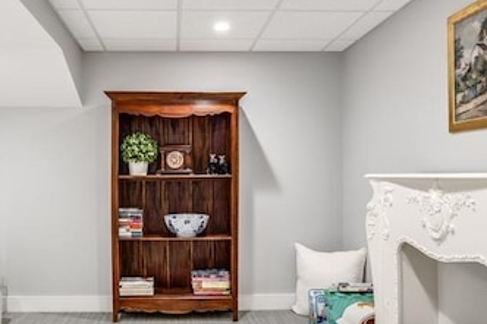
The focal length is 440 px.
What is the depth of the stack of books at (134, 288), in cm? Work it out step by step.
Opposite edges: (118, 286), (154, 286)
True size ≈ 32.3 cm
Size in the image = 154 − 118 = 36 px
Depth = focal length × true size ÷ size in the image = 440 × 32.3 ÷ 36 = 394.8 cm
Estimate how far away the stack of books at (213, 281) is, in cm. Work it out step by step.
Opposite edges: (190, 282), (230, 281)
True size ≈ 36.0 cm
Size in the image = √((230 − 190)² + (282 − 281)²) = 40 px
Depth = focal length × true size ÷ size in the image = 440 × 36.0 ÷ 40 = 396.0 cm
